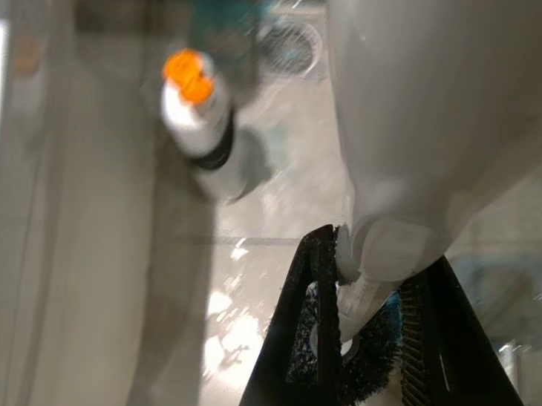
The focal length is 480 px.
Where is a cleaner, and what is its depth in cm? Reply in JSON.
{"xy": [197, 106], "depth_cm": 42.8}
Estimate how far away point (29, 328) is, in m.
0.294
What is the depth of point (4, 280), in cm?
25.7
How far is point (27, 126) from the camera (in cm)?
27.0
